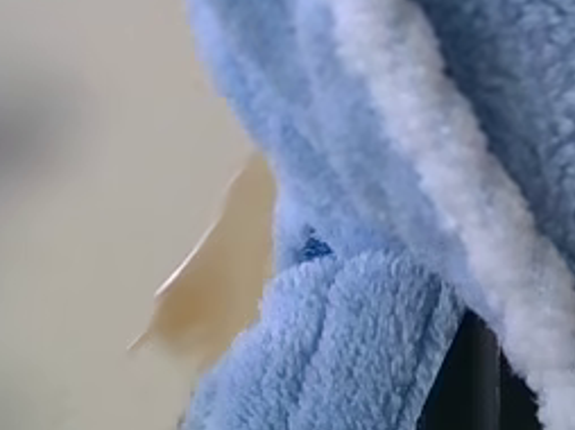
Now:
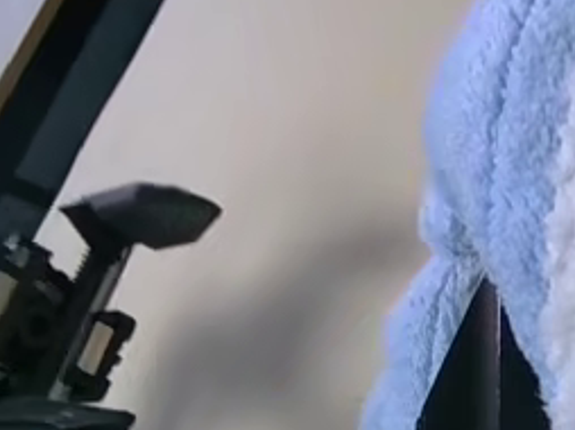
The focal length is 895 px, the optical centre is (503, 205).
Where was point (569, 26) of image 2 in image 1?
moved
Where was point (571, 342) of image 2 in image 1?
moved
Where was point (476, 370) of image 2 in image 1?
on the gripper
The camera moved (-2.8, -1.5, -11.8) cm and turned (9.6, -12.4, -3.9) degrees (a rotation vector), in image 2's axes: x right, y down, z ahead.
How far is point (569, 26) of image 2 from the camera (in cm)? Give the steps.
In image 1: it moved, so can't triangulate
Estimated depth ≈ 8.3 cm
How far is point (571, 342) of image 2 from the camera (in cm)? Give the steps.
In image 1: it moved, so can't triangulate
Estimated depth ≈ 7.5 cm
